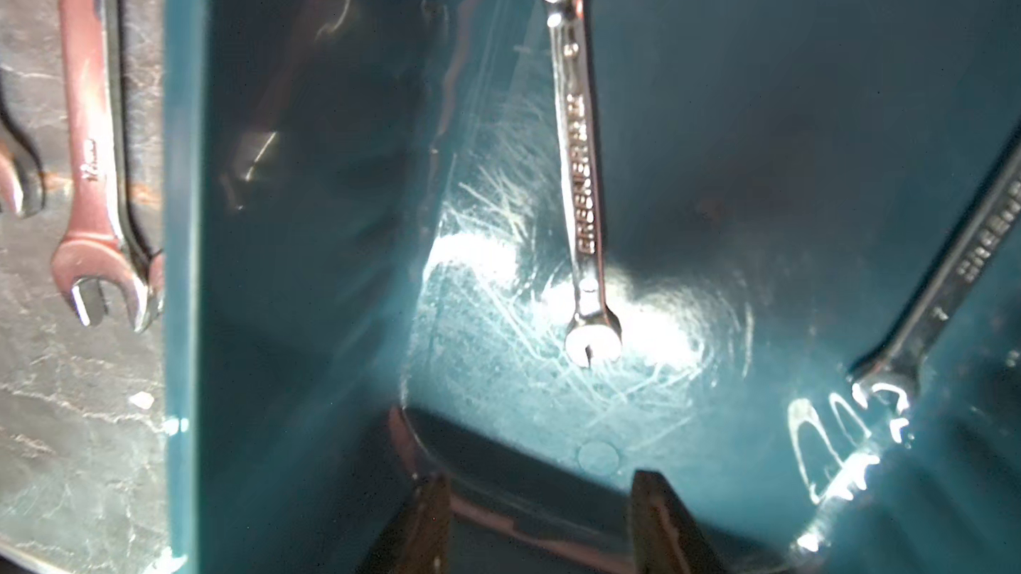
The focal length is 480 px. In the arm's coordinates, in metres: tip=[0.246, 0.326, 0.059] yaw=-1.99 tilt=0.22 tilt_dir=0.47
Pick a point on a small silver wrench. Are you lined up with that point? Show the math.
Small silver wrench: at (596, 332)
Going straight down, the gripper lands at: (564, 372)
Gap right in the image: about 0.008 m
Gap up in the image: about 0.012 m
Image right, in the arm's axes = (cos(yaw), sin(yaw)) = (cos(-1.99), sin(-1.99)) = (-0.407, -0.913)
Image up, in the arm's axes = (-sin(yaw), cos(yaw)) = (0.913, -0.407)
Move = gap right * image right + gap up * image up = 0.008 * (-0.407, -0.913) + 0.012 * (0.913, -0.407) = (0.008, -0.012) m
New position = tip + move = (0.246, 0.326) + (0.008, -0.012) = (0.254, 0.314) m
Distance to move = sqrt(0.008^2 + (-0.012)^2) = 0.014 m
Lined up (within 0.02 m)? 0.014 < 0.02, so yes
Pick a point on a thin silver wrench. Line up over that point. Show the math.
Thin silver wrench: at (98, 252)
Going straight down, the gripper lands at: (564, 372)
Gap right in the image: about -0.150 m
Gap up in the image: about 0.023 m
Image right, in the arm's axes = (cos(yaw), sin(yaw)) = (cos(-1.99), sin(-1.99)) = (-0.407, -0.913)
Image up, in the arm's axes = (-sin(yaw), cos(yaw)) = (0.913, -0.407)
Move = gap right * image right + gap up * image up = -0.150 * (-0.407, -0.913) + 0.023 * (0.913, -0.407) = (0.082, 0.128) m
New position = tip + move = (0.246, 0.326) + (0.082, 0.128) = (0.328, 0.454) m
Distance to move = sqrt(0.082^2 + 0.128^2) = 0.152 m
Lined up before moving (within 0.02 m)? 0.152 >= 0.02, so no
